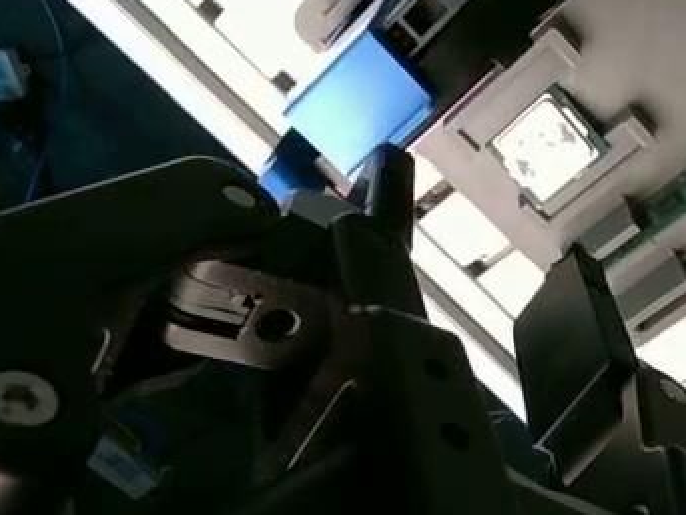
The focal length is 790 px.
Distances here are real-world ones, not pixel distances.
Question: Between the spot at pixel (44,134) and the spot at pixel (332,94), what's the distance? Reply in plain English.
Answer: Measured in 3D, the distance from the spot at pixel (44,134) to the spot at pixel (332,94) is 1211 mm.

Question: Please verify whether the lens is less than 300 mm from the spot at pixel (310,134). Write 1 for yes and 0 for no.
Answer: 1

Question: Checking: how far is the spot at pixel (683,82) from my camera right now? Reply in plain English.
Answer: In this image, the depth of the spot at pixel (683,82) is roughly 299 mm.

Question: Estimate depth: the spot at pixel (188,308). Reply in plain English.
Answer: The distance between the lens and the spot at pixel (188,308) is 108 mm.

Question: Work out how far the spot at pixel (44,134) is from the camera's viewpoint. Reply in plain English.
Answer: The depth of the spot at pixel (44,134) is 1274 mm.

